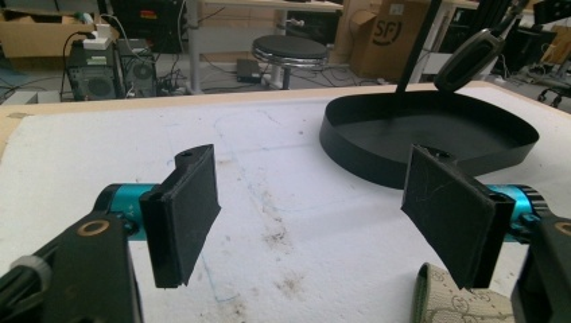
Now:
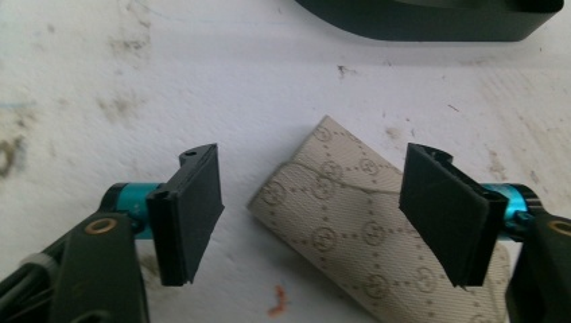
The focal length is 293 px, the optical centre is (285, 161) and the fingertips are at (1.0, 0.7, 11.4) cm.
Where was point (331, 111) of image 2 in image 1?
[424, 254]
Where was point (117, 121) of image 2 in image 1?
[293, 297]
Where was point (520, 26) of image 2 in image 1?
[518, 155]
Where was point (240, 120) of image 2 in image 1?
[368, 276]
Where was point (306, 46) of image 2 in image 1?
[382, 208]
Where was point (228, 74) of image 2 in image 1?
[344, 243]
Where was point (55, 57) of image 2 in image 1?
[238, 257]
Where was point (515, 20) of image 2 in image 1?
[513, 153]
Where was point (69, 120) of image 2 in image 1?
[264, 303]
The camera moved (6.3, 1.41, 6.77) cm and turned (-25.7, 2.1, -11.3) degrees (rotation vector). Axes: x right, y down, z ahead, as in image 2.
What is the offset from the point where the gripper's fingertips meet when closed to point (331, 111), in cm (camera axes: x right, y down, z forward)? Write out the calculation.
In image 1: (424, 254)
Lens distortion: small
With the camera's turn undone = (424, 254) rotated by (25.7, -2.1, 11.3) degrees = (397, 142)
Shift in x = 397 − 331 = 66 px
Pixels from centre = 397 − 285 = 112 px
Depth = (focal length × move right − pixels from centre × move ahead) / shift = (293 × 6.3 − 112 × 6.77) / 66 = (1845.9 − 758.24) / 66 = 1087.66 / 66 = 16.5 cm
Right of the camera = (x − centre x) × depth / focal length = (331 − 285) × 16.5 / 293 = 2.6 cm
Down from the camera = (y − centre y) × depth / focal length = (111 − 161) × 16.5 / 293 = -2.8 cm
From the fingertips = (right, down, depth) − fingertips = (2.6, -2.8, 16.5) − (1.0, 0.7, 11.4) = (1.6, -3.5, 5.1) cm
Would closing now pinch that exact spot? no
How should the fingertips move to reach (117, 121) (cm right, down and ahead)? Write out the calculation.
In image 1: (293, 297)
Lens distortion: small
With the camera's turn undone = (293, 297) rotated by (25.7, -2.1, 11.3) degrees = (270, 156)
Shift in x = 270 − 117 = 153 px
Pixels from centre = 270 − 285 = -15 px
Depth = (focal length × move right − pixels from centre × move ahead) / shift = (293 × 6.3 − (-15) × 6.77) / 153 = (1845.9 − (-101.55)) / 153 = 1947.45 / 153 = 12.7 cm
Right of the camera = (x − centre x) × depth / focal length = (117 − 285) × 12.7 / 293 = -7.3 cm
Down from the camera = (y − centre y) × depth / focal length = (121 − 161) × 12.7 / 293 = -1.7 cm
From the fingertips = (right, down, depth) − fingertips = (-7.3, -1.7, 12.7) − (1.0, 0.7, 11.4) = (-8.3, -2.4, 1.3) cm
Would closing now pinch that exact spot? no
